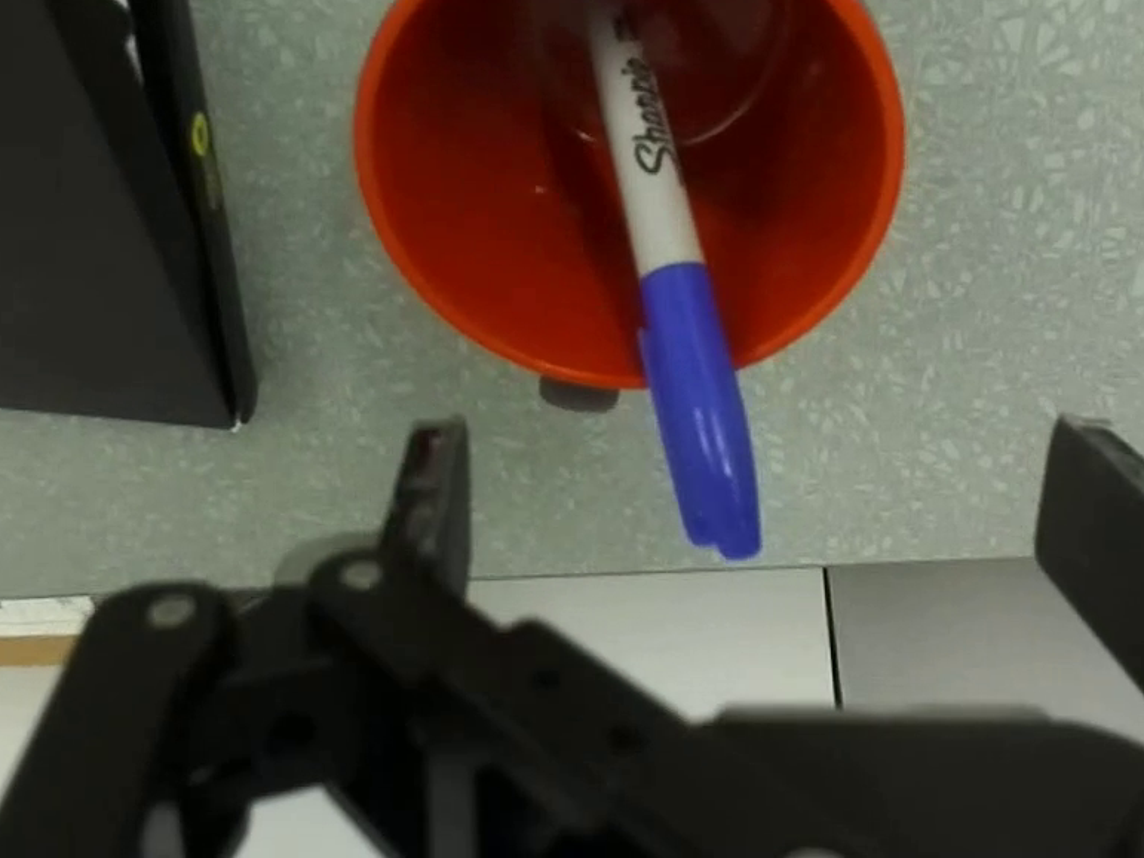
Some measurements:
Input: Does the blue pen measure wider than 1 in across?
Output: No.
